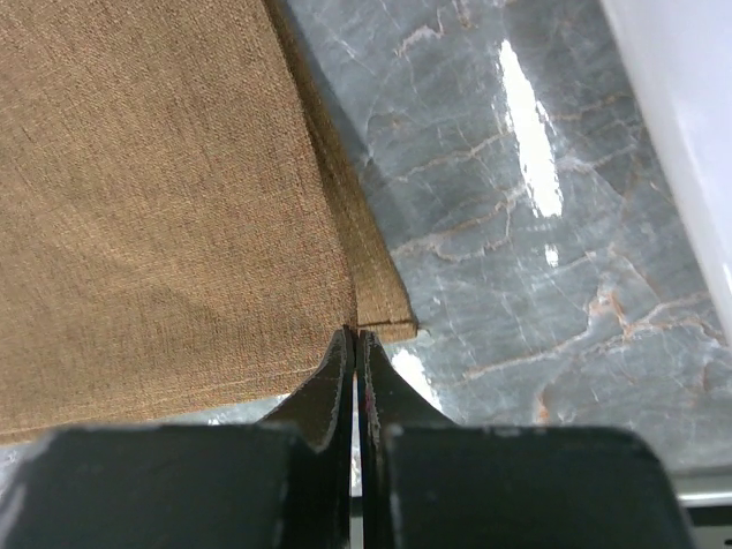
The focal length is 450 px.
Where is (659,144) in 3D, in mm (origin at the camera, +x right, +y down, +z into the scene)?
(96, -42, 146)

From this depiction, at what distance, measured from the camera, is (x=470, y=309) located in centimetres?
19.3

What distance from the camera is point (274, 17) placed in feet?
0.474

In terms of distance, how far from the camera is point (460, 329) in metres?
0.199

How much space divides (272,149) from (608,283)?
138 millimetres

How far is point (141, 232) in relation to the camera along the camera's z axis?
180 mm

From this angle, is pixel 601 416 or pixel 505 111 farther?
pixel 601 416

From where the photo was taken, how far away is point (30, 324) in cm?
21.4

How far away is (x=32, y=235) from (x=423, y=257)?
0.544ft

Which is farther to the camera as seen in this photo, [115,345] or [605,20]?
[115,345]

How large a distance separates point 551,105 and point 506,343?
10.1cm

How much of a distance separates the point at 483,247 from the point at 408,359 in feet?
0.223

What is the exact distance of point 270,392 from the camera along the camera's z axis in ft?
0.676

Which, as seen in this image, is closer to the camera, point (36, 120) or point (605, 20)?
point (605, 20)

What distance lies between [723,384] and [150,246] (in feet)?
0.816

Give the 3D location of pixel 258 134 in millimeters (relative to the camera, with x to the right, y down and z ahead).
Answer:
(-38, -50, 160)

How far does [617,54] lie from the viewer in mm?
135

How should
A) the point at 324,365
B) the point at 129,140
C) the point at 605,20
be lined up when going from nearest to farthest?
the point at 324,365 < the point at 605,20 < the point at 129,140

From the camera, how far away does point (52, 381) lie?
22.8 cm

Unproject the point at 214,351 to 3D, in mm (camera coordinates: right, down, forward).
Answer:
(-68, 34, 201)

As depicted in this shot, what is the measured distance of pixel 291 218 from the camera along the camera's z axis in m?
0.173

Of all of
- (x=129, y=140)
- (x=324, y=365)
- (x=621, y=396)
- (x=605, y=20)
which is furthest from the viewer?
(x=621, y=396)

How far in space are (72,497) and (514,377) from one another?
0.202 metres
